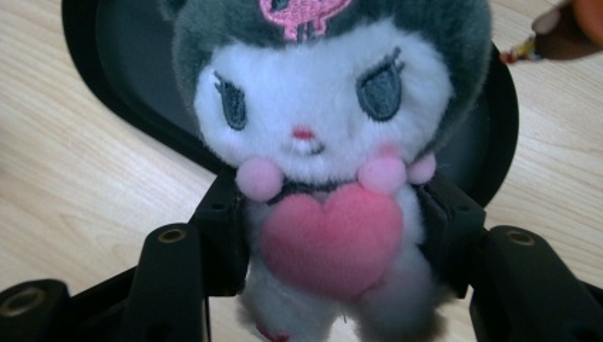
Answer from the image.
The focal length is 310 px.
Operator: The camera defines the axes x forward, y right, z down. What's the position of the pink heart relative to it in inches?
Robot: (2.8, 0.3, 0.7)
Operator: Relative to the camera, where is the small plush doll? Axes are x forward, y right, z down; units are inches.
Robot: (2.6, 0.2, -0.7)
